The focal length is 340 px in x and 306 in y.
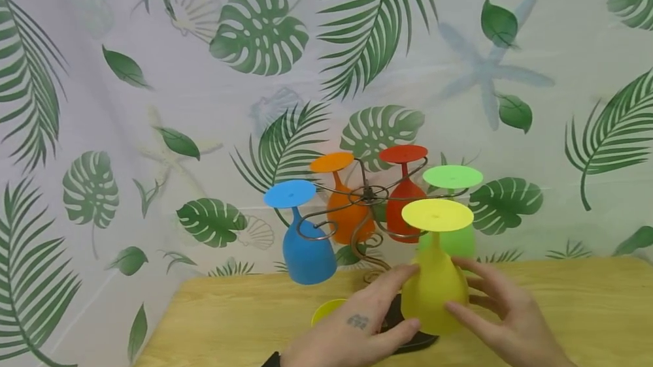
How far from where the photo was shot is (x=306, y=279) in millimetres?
550

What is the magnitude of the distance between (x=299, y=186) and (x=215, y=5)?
0.31 metres

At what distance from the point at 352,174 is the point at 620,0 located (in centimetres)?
48.3

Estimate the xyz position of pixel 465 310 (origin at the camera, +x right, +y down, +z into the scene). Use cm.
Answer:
(15.3, 15.4, 37.3)

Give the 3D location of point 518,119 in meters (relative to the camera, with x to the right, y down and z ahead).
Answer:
(0.326, -0.120, 0.572)

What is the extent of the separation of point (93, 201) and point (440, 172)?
20.80 inches

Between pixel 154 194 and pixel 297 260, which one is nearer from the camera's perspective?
pixel 297 260

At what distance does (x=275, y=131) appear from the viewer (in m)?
0.58

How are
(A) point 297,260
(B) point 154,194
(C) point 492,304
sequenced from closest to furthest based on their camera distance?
1. (C) point 492,304
2. (A) point 297,260
3. (B) point 154,194

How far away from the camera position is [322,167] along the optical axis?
0.56 m

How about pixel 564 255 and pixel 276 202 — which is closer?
pixel 276 202

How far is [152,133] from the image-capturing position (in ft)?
2.01

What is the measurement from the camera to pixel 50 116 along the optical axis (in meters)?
0.46

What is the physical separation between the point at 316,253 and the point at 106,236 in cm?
34.8

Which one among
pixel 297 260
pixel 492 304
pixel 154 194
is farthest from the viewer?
pixel 154 194

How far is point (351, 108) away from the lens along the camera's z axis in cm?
55.9

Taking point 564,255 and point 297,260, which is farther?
point 564,255

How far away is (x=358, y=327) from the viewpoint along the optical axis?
34.5cm

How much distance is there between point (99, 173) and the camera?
0.56 meters

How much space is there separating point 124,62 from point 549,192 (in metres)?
0.79

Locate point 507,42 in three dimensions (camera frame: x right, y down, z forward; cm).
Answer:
(27.3, -23.5, 50.9)

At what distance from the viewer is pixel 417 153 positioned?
53.0 centimetres

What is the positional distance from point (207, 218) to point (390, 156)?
16.29 inches
